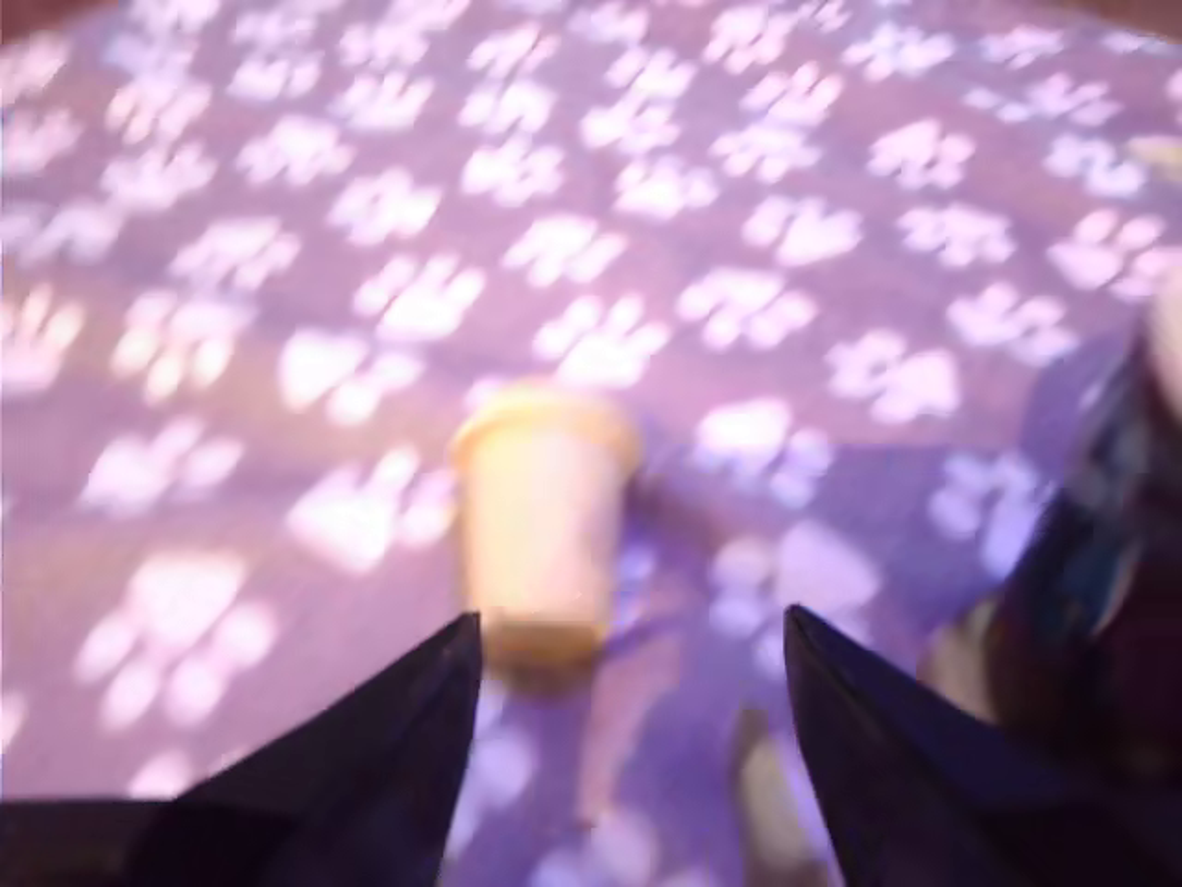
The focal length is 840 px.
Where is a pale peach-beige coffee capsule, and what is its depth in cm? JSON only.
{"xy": [547, 457], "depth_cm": 15.4}
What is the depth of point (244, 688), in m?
0.151
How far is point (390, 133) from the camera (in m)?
0.281
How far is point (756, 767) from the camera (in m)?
0.143
